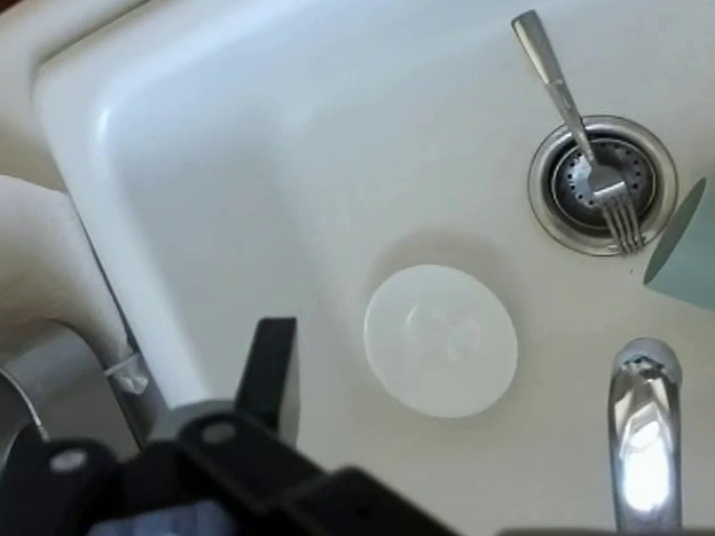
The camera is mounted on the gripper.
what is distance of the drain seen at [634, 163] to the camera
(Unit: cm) Around 62.5 cm
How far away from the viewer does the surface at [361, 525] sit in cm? Around 9.0 cm
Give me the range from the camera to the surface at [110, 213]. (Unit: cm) Around 62.1 cm
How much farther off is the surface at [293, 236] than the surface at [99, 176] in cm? Around 13.3 cm
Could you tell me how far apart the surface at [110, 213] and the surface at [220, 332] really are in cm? Around 13.0 cm
